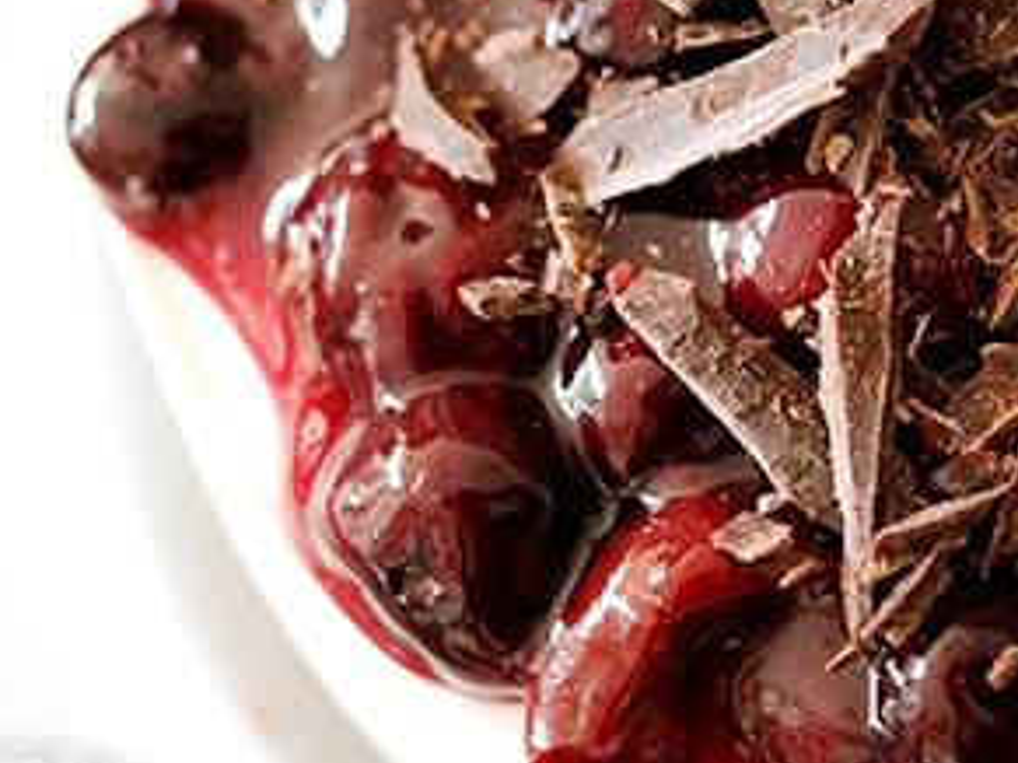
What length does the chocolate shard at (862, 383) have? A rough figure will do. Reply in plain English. At full length, the chocolate shard at (862, 383) measures close to 3 centimeters.
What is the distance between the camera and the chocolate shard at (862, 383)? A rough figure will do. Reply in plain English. Along the camera's viewing axis, the chocolate shard at (862, 383) is 29 centimeters out.
